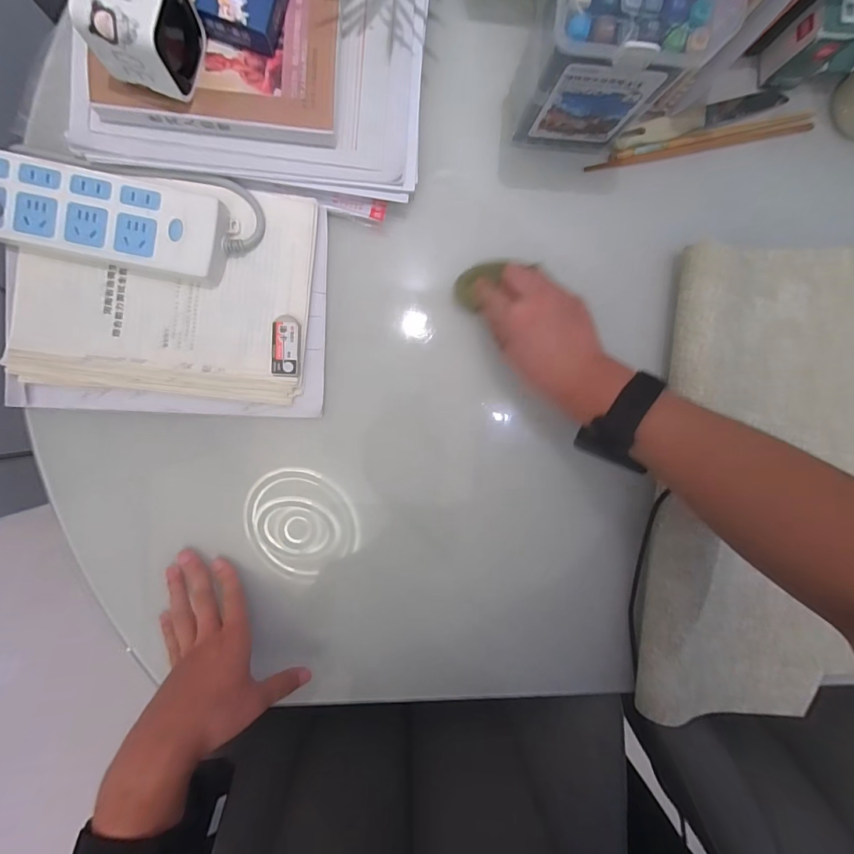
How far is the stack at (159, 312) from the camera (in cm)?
40.4
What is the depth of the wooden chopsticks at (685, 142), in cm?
45.7
